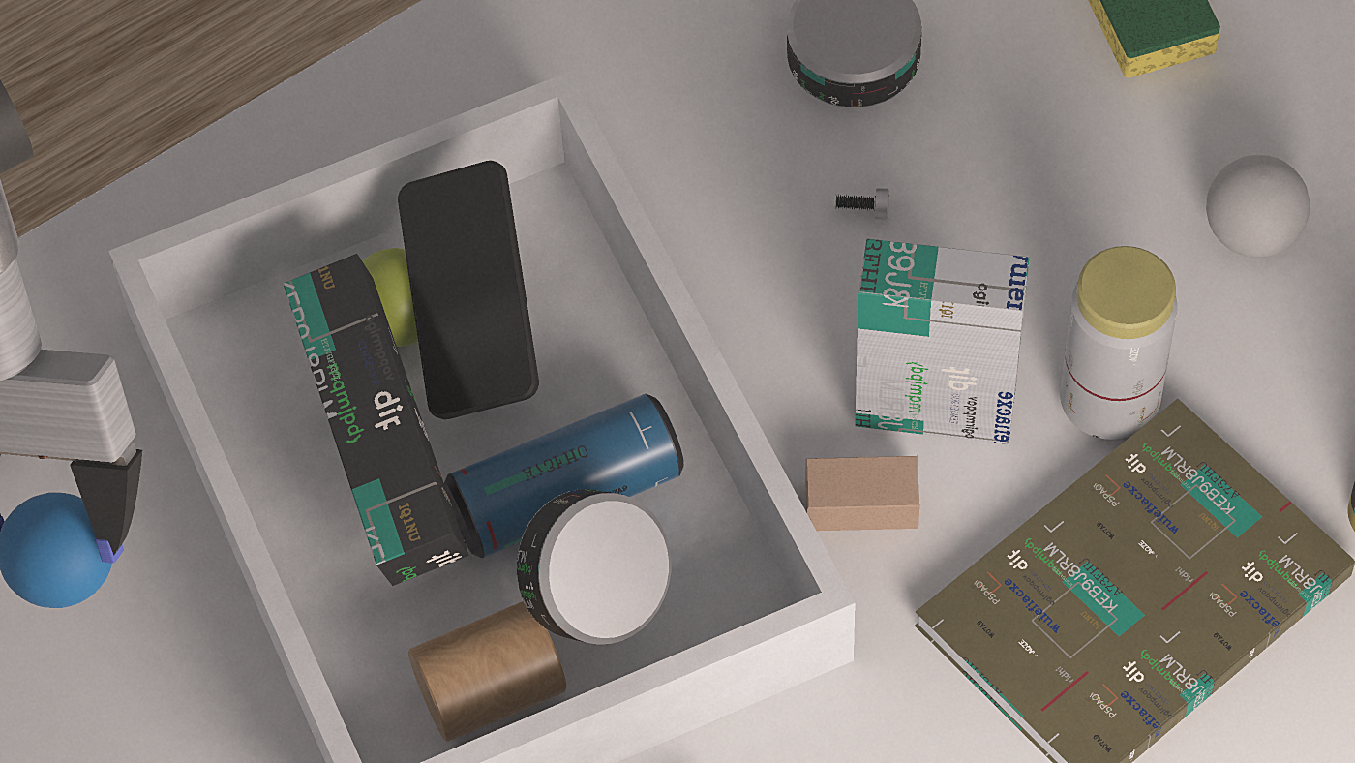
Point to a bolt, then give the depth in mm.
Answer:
[867,202], 2161 mm

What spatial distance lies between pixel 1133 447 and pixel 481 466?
384 mm

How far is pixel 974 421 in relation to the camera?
6.788 feet

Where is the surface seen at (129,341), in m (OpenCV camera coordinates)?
(-0.335, -0.025, 2.143)

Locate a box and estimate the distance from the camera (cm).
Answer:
(375, 420), 201.0 cm

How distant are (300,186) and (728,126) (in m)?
0.282

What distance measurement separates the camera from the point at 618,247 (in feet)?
6.999

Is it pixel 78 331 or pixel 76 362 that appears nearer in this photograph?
pixel 76 362

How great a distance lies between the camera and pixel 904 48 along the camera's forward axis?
219.0cm

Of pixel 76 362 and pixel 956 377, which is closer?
pixel 76 362

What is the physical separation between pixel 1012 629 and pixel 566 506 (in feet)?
0.887

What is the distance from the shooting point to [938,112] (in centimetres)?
220.8

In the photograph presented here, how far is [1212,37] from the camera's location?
7.233 feet

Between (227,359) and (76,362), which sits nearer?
(76,362)

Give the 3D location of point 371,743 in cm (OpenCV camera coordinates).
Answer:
(-17.5, 20.6, 200.0)

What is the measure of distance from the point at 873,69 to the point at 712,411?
0.269 meters

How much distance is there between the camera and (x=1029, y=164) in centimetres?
218.6

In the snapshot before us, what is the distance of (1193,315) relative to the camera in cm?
212.8

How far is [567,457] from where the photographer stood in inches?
79.87
